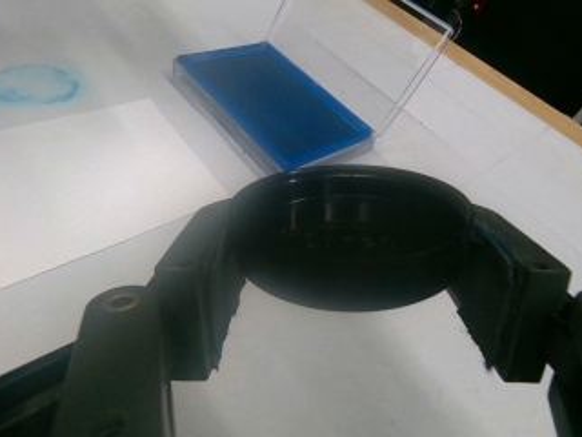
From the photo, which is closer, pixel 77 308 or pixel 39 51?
pixel 77 308

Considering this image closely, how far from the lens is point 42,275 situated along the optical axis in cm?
18.2

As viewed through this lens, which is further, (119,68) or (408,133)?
(408,133)

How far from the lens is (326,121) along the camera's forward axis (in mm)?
280

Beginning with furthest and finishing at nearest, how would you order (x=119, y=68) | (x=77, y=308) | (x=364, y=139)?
(x=119, y=68) → (x=364, y=139) → (x=77, y=308)

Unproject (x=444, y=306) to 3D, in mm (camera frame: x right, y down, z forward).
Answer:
(85, 49, 214)

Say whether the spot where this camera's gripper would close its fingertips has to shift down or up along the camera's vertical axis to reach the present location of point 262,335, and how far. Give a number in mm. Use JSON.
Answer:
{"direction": "down", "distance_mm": 46}

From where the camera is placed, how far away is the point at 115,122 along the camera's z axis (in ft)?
0.844

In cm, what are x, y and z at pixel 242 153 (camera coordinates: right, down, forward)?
(-3.1, -4.3, 26.2)

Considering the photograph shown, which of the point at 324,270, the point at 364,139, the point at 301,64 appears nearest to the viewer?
the point at 324,270

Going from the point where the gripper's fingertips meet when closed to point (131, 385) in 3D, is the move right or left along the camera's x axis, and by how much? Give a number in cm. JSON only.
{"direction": "left", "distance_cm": 3.5}

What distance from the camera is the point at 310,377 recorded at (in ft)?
0.574

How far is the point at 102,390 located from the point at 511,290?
6.9 cm

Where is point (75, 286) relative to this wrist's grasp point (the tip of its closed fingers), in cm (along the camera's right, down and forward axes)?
(-11.2, 2.2, 7.0)

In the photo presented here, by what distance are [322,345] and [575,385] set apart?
5.21 inches

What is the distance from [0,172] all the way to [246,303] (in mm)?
149

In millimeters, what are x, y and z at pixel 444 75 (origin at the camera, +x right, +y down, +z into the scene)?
(161, -150, 406)

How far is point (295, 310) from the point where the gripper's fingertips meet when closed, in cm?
9.2

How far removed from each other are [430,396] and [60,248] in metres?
0.188

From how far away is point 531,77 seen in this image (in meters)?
1.517

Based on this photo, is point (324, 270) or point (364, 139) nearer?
point (324, 270)

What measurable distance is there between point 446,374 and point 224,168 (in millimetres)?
171

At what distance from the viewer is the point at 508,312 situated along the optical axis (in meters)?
0.073

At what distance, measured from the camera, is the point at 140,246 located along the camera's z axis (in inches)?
7.95

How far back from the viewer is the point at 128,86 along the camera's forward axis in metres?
0.284

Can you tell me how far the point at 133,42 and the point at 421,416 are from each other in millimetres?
330

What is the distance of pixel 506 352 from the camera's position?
0.242 ft
